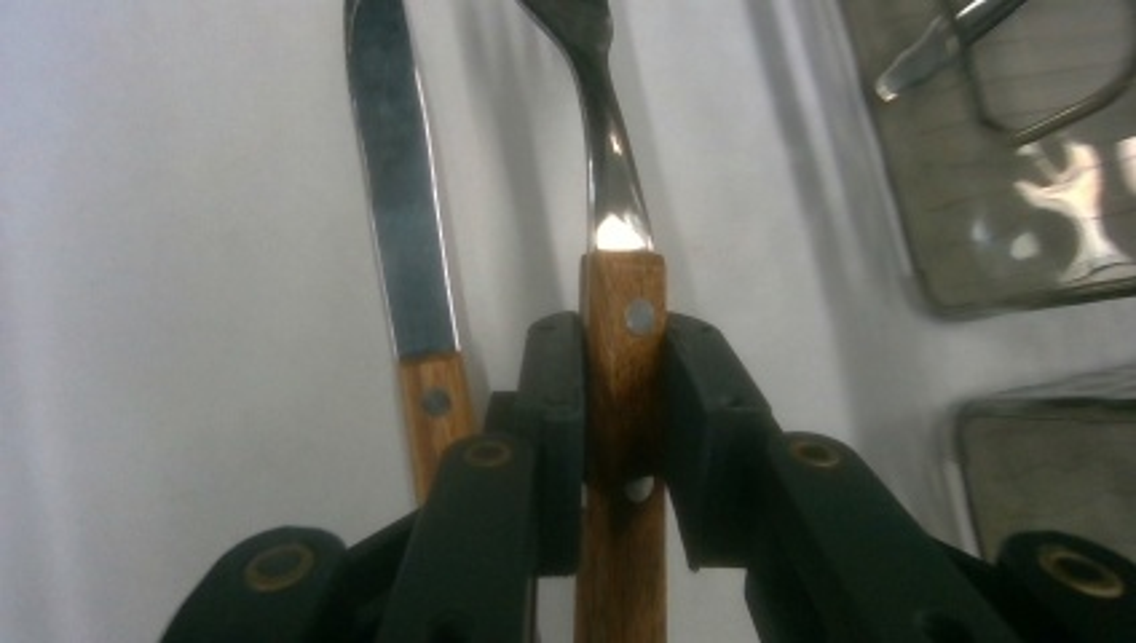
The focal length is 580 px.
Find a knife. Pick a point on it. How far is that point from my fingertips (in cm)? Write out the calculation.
Where the fingertips would meet: pixel (613, 355), depth ≈ 11.2 cm
Knife: pixel (389, 103), depth ≈ 13.0 cm
Forward = object depth - fingertip depth = 13.0 - 11.2 = 1.8 cm
Right of the fingertips ≈ -4.9 cm
Down from the fingertips ≈ -5.5 cm
Straight-line distance = sqrt(forward^2 + right^2 + down^2) = sqrt(1.8^2 + (-4.9)^2 + (-5.5)^2) = 7.6 cm
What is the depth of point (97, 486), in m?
0.115
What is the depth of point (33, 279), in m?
0.117
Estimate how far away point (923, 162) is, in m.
0.137
